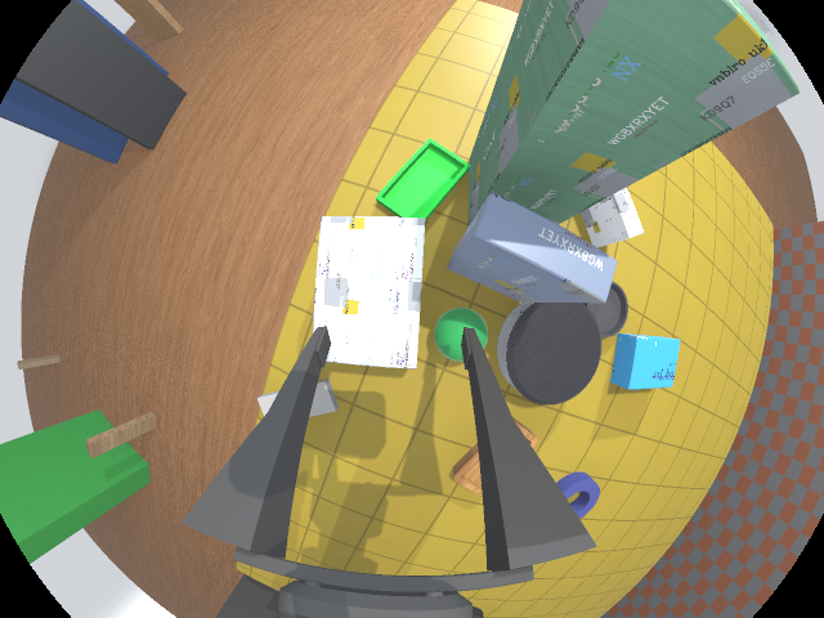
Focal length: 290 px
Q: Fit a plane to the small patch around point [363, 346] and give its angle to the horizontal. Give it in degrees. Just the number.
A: 0
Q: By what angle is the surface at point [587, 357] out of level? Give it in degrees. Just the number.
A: 0
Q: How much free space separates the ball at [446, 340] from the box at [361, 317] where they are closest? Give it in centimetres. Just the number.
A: 1
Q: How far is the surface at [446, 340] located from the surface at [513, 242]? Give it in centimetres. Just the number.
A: 10
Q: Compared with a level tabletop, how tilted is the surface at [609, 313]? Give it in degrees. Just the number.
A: 0
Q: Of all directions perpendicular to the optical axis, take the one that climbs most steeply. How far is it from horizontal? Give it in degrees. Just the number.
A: 2
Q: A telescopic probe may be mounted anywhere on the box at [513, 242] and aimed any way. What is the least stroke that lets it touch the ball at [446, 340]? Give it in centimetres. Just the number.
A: 2
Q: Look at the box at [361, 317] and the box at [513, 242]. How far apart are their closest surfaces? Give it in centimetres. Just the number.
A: 2
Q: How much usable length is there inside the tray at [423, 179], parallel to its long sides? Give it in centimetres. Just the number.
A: 6
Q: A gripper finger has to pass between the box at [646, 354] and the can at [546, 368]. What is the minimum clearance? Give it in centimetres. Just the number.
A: 4
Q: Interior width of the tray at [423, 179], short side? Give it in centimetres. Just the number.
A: 4
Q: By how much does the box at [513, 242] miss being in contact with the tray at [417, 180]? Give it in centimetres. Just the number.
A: 3
